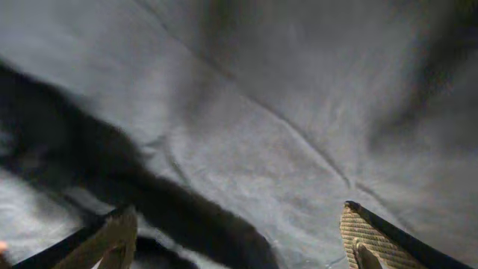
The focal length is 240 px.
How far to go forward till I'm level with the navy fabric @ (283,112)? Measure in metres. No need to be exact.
0.04
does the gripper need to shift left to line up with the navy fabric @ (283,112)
No.
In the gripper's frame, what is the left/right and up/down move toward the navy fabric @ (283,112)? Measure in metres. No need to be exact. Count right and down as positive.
[0.02, -0.03]
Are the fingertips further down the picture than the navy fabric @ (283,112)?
Yes.
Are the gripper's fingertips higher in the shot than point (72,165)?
No.
